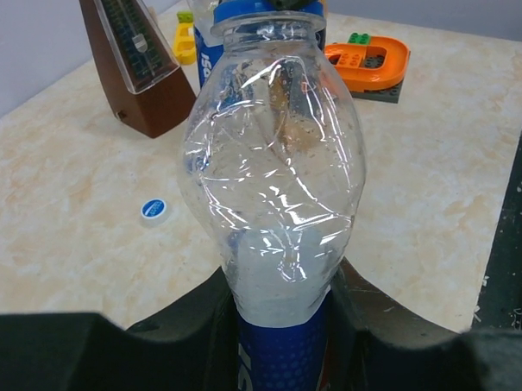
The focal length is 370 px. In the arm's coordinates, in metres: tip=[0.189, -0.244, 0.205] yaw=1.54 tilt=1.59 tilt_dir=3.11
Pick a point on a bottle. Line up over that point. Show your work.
Bottle: at (273, 168)
Going straight down, the gripper lands at: (285, 255)
Gap right in the picture ≈ 0.003 m
Gap up in the picture ≈ -0.016 m, after correcting for the viewing angle (in raw pixels, the point is above the landing spot)
Picture right, in the arm's axes = (cos(yaw), sin(yaw)) = (cos(1.54), sin(1.54)) = (0.031, 1.000)
Picture up, in the arm's axes = (-sin(yaw), cos(yaw)) = (-1.000, 0.031)
Move = gap right · picture right + gap up · picture up = 0.003 · (0.031, 1.000) + (-0.016) · (-1.000, 0.031) = (0.016, 0.003) m
New position = tip + move = (0.189, -0.244) + (0.016, 0.003) = (0.205, -0.241) m
Length of the move = √(0.016² + 0.003²) = 0.016 m
Lined up to begin with (within 0.02 m)? 0.016 < 0.02, so yes
